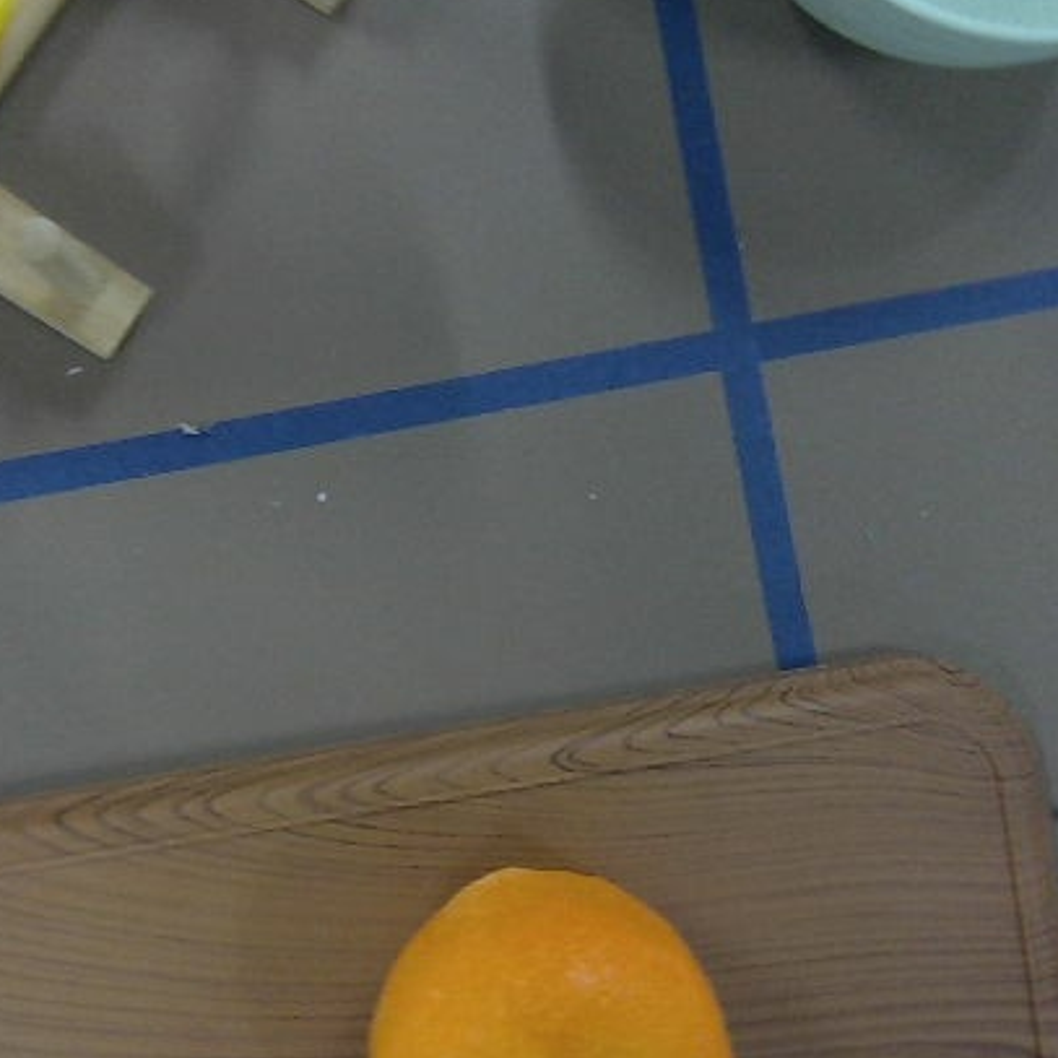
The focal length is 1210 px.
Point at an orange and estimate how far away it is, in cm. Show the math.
Location: (549, 1046)
Opposite edges: (373, 1028), (723, 1028)
Size in the image = 723 - 373 = 350 px
Actual size ≈ 7.0 cm
Distance = focal length × actual size / size in the image = 1210 × 7.0 / 350 = 24.2 cm
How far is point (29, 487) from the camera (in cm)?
29.0
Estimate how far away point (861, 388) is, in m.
0.302
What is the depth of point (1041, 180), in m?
0.306
